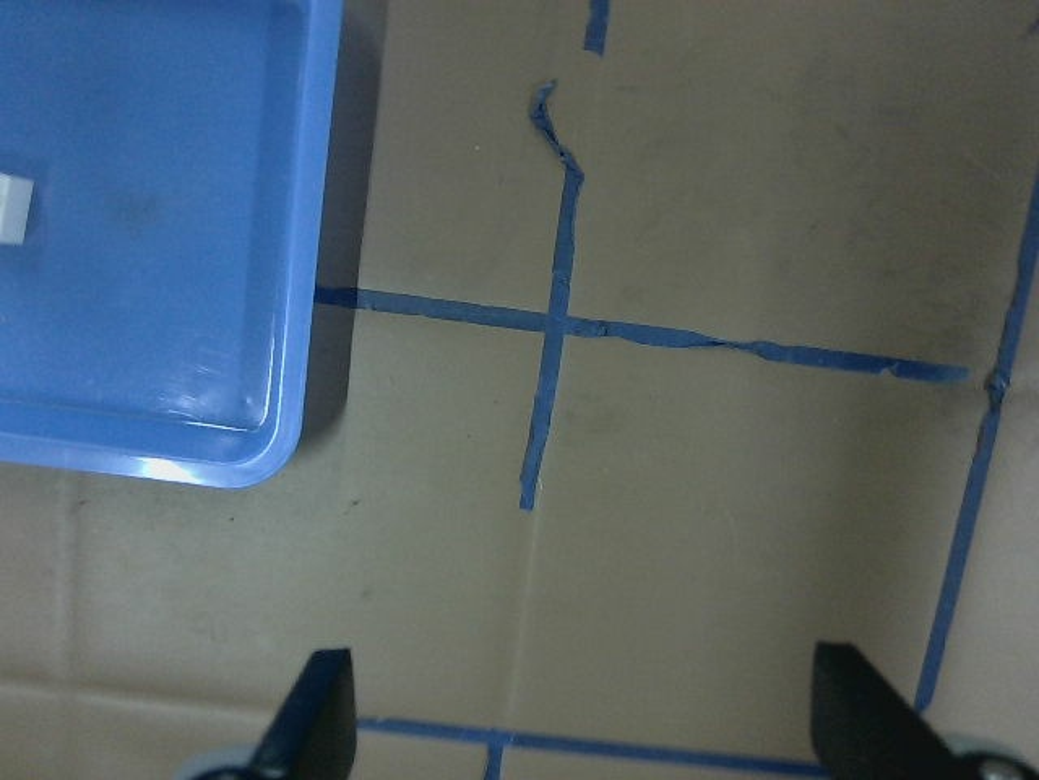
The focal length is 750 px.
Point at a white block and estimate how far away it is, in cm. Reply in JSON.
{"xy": [17, 190], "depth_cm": 36.8}
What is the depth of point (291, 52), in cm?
36.9
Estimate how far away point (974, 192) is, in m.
0.38
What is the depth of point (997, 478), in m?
0.41
